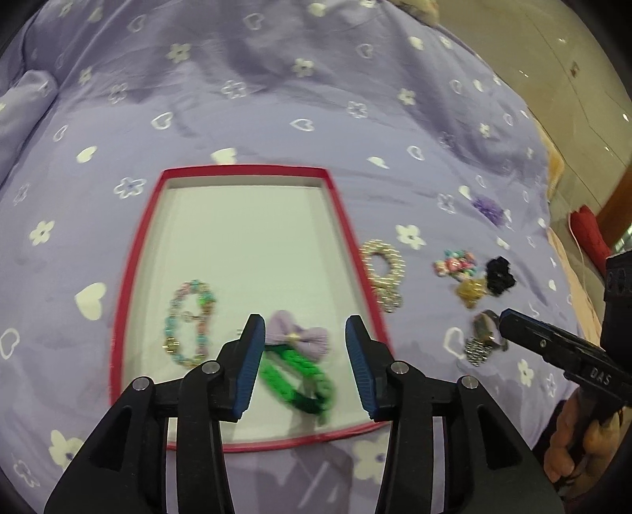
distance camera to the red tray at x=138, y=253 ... 0.191 m
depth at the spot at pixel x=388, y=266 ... 0.261 m
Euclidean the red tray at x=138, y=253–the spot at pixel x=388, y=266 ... 0.259 m
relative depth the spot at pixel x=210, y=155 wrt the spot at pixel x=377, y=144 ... -0.087 m
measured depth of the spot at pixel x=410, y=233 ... 0.303 m
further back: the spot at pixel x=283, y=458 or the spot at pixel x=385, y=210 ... the spot at pixel x=385, y=210
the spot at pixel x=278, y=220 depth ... 0.268 m
